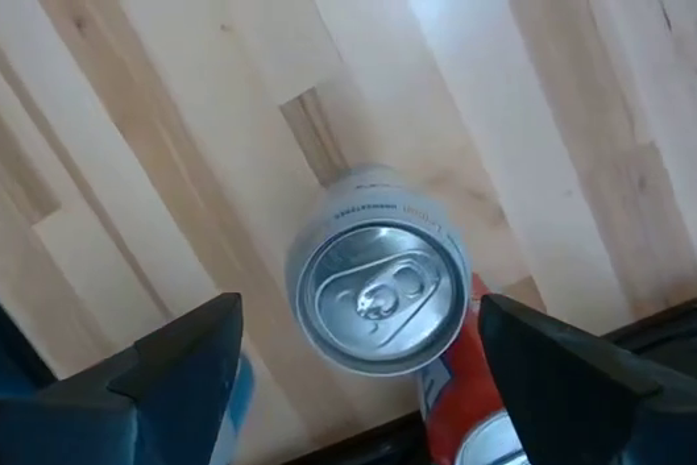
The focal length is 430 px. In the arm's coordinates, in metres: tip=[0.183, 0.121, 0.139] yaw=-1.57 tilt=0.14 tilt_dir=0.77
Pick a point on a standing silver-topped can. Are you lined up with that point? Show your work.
Standing silver-topped can: at (380, 307)
Going straight down, the gripper lands at: (364, 286)
Offset right in the image ~ 0.005 m
Offset up in the image ~ -0.007 m
Image right, in the arm's axes = (cos(yaw), sin(yaw)) = (cos(-1.57), sin(-1.57)) = (0.001, -1.000)
Image up, in the arm's axes = (-sin(yaw), cos(yaw)) = (1.000, 0.001)
Move = offset right * image right + offset up * image up = 0.005 * (0.001, -1.000) + (-0.007) * (1.000, 0.001) = (-0.007, -0.005) m
New position = tip + move = (0.183, 0.121) + (-0.007, -0.005) = (0.176, 0.116) m
Length of the move = sqrt((-0.007)**2 + (-0.005)**2) = 0.009 m
Lined up (within 0.02 m)? 0.009 < 0.02, so yes
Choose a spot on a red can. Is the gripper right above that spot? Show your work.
Red can: at (460, 394)
Going straight down, the gripper lands at: (364, 286)
Offset right in the image ~ 0.037 m
Offset up in the image ~ -0.048 m
Image right, in the arm's axes = (cos(yaw), sin(yaw)) = (cos(-1.57), sin(-1.57)) = (0.001, -1.000)
Image up, in the arm's axes = (-sin(yaw), cos(yaw)) = (1.000, 0.001)
Move = offset right * image right + offset up * image up = 0.037 * (0.001, -1.000) + (-0.048) * (1.000, 0.001) = (-0.048, -0.037) m
New position = tip + move = (0.183, 0.121) + (-0.048, -0.037) = (0.135, 0.084) m
Length of the move = sqrt((-0.048)**2 + (-0.037)**2) = 0.061 m
Lined up (within 0.02 m)? 0.061 >= 0.02, so no
